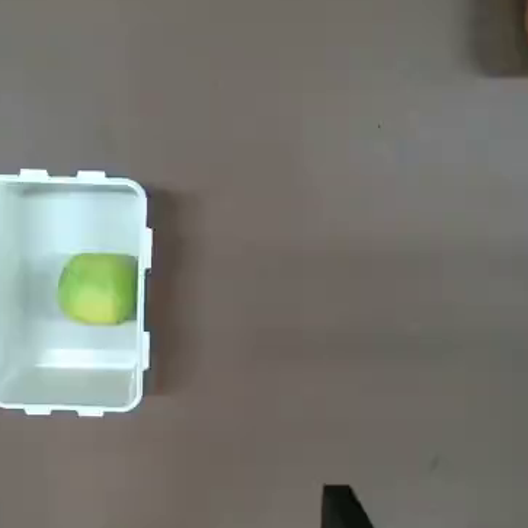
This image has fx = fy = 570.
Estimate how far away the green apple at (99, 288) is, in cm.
54.1
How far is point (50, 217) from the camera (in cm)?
60.3
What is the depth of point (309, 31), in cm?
57.2
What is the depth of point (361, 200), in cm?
60.6
